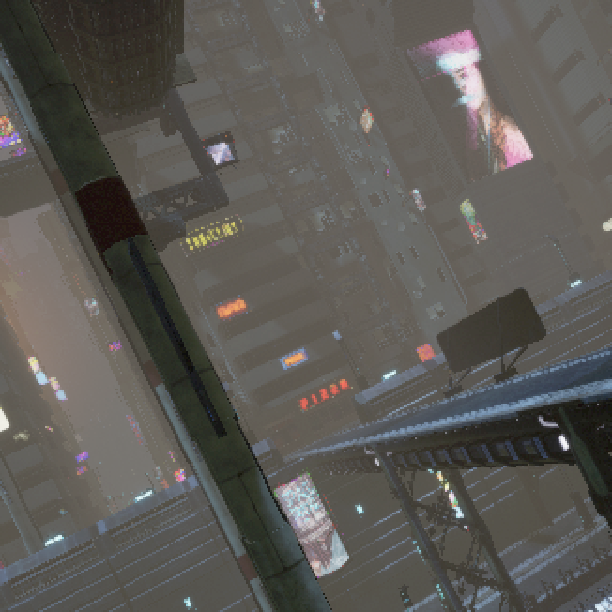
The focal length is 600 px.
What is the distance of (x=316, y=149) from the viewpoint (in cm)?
5913

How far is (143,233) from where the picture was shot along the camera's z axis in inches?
418

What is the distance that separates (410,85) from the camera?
62.0 metres

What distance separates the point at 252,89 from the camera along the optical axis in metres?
59.3

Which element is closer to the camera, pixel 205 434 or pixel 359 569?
pixel 205 434

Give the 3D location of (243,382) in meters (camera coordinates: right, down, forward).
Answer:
(-5.27, 6.66, 50.27)

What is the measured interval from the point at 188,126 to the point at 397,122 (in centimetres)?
3760

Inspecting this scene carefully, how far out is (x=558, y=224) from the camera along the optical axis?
6054 centimetres

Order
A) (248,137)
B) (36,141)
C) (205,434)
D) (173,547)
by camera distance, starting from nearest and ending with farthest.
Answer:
(205,434)
(36,141)
(173,547)
(248,137)

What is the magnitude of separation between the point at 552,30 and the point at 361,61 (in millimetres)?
30565

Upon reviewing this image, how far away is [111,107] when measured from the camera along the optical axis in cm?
2469

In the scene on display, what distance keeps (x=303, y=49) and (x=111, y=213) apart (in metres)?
55.8

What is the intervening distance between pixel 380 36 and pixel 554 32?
29.4 metres

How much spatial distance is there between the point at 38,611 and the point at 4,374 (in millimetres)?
23249

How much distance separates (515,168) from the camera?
61.3m

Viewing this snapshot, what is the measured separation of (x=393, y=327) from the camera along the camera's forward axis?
53.6m

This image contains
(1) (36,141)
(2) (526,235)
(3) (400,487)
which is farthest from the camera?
(2) (526,235)

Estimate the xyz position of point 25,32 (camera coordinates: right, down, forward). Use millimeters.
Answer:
(-4738, -4488, 11190)

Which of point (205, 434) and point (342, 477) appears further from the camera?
point (342, 477)

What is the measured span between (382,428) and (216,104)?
3711cm

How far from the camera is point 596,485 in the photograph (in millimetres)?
12953

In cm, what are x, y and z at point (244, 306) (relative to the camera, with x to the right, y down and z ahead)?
(-497, 42, 5003)

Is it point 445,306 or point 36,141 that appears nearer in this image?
point 36,141
